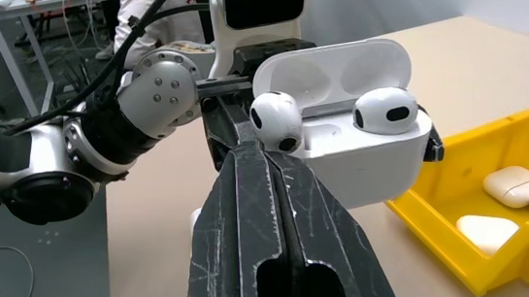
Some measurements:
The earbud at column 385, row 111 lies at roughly 11.7 cm from the camera.
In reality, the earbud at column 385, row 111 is 1.9 cm wide.
